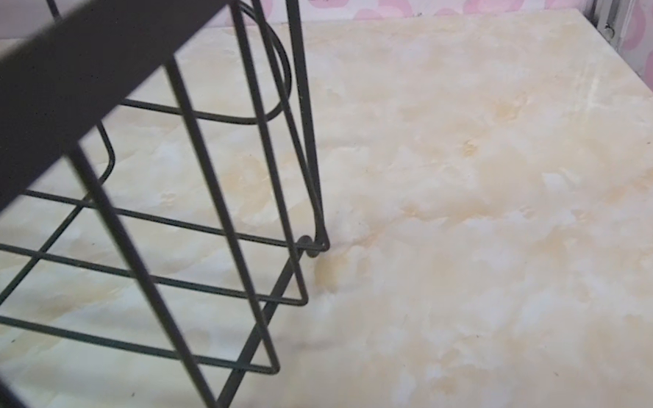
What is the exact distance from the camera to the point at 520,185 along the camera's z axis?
0.26 meters

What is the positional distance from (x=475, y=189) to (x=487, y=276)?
0.187ft

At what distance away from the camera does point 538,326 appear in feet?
0.67

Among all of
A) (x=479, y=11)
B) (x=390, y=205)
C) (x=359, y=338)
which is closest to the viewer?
(x=359, y=338)

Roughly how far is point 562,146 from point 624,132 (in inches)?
1.87

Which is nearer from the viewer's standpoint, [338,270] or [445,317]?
[445,317]

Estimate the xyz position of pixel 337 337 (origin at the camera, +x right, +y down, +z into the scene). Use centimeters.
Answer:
(0.7, 5.2, 21.6)

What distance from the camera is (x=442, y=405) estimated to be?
18.9 centimetres

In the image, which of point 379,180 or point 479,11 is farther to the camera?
point 479,11

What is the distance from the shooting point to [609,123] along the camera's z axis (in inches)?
11.51

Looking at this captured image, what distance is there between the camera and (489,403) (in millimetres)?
187

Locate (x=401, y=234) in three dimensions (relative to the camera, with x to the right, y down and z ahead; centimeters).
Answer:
(3.9, 1.5, 24.9)

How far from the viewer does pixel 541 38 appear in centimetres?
37.2

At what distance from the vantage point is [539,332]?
20.2 centimetres

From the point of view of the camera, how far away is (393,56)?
0.37m

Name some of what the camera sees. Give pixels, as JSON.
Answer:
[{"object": "dish rack", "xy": [56, 67]}]

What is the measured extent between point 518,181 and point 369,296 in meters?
0.11

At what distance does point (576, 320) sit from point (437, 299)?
0.06m
